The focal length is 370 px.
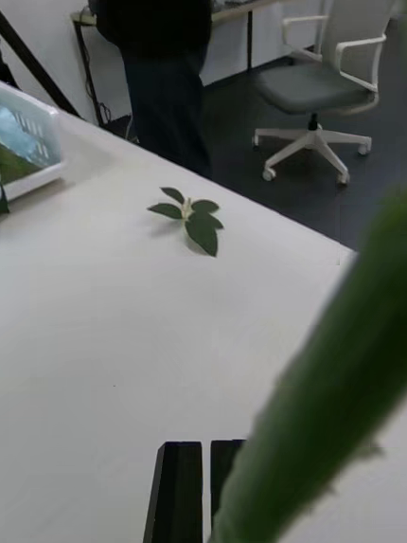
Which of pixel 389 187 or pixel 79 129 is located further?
pixel 389 187

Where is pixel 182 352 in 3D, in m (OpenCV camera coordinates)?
(-0.023, 0.087, 0.399)

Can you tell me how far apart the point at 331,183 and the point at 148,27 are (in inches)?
48.59

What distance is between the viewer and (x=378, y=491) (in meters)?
0.298

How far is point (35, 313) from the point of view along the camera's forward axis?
17.67 inches

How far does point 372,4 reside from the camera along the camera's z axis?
59.65 inches

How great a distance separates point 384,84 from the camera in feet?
9.372

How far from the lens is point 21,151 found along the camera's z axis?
2.002ft

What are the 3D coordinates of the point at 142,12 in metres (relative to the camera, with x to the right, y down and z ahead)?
(-0.170, -0.721, 1.014)

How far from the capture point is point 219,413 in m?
0.349

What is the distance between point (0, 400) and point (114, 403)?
0.383 ft

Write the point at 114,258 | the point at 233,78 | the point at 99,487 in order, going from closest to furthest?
the point at 99,487, the point at 114,258, the point at 233,78

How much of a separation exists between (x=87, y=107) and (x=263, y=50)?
1788 millimetres

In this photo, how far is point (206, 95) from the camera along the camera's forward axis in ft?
9.579

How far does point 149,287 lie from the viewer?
47.0 centimetres

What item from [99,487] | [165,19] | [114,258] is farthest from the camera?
[165,19]

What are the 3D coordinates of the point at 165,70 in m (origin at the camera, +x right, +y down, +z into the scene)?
(-0.116, -0.609, 1.112)

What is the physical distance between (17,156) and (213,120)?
2183 millimetres

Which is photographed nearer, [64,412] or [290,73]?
[64,412]

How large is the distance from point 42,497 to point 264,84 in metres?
1.924

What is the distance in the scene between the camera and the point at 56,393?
0.371 metres

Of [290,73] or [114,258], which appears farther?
[290,73]

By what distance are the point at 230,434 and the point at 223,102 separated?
283.1 centimetres
